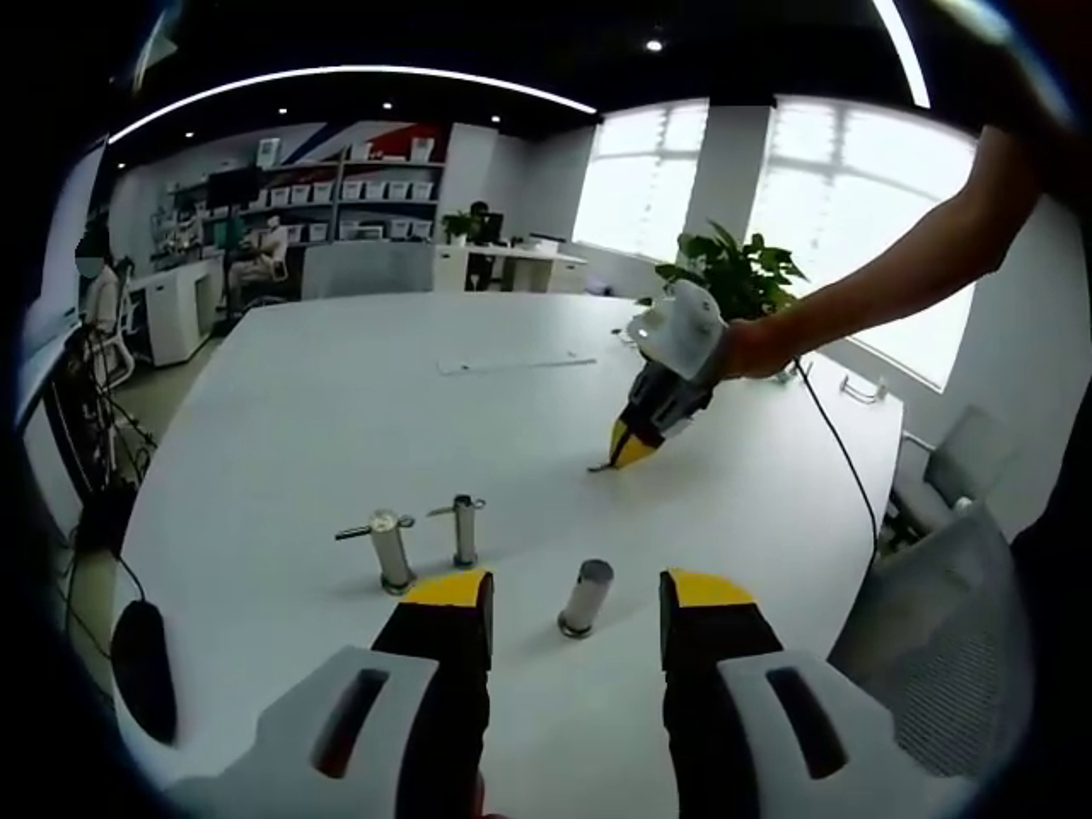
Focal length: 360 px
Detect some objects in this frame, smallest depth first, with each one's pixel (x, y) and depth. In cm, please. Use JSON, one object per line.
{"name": "metal cylinder", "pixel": [594, 579], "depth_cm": 18.4}
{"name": "metal cylinder", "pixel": [464, 511], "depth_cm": 21.6}
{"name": "white desk", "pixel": [311, 418], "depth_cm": 35.2}
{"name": "green potted plant", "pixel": [751, 280], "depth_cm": 77.9}
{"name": "green potted plant", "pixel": [456, 226], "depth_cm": 292.3}
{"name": "white desk", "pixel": [540, 272], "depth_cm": 334.6}
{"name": "white storage bin", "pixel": [350, 190], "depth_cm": 343.9}
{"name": "white storage bin", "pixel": [374, 190], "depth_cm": 363.2}

